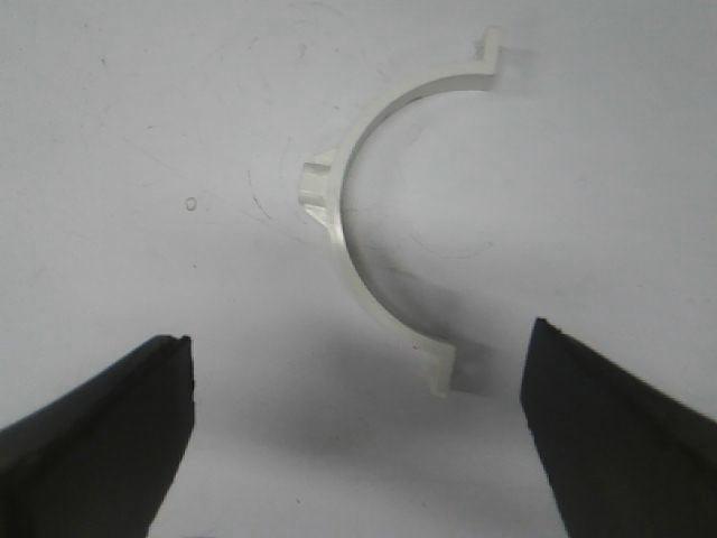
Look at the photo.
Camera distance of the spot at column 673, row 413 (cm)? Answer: 7.8
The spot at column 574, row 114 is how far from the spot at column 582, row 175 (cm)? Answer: 2.7
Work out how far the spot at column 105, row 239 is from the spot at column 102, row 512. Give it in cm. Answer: 18.6
